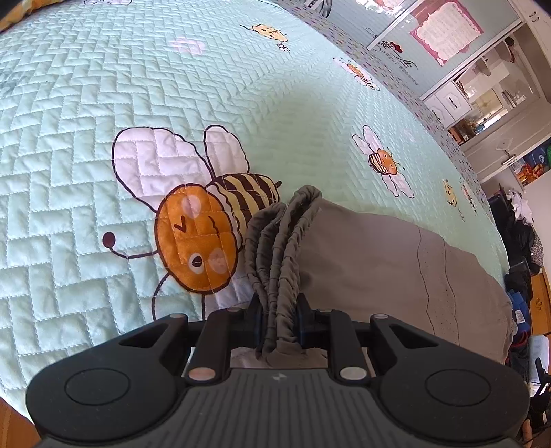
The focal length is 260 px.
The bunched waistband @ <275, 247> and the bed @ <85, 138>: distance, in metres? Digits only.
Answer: 0.152
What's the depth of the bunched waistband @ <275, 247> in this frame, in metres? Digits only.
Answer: 0.153
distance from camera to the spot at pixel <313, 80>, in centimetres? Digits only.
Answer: 38.1
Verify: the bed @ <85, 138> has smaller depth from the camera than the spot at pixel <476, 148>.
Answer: yes
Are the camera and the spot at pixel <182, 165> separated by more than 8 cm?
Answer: yes
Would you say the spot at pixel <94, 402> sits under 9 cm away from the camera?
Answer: yes
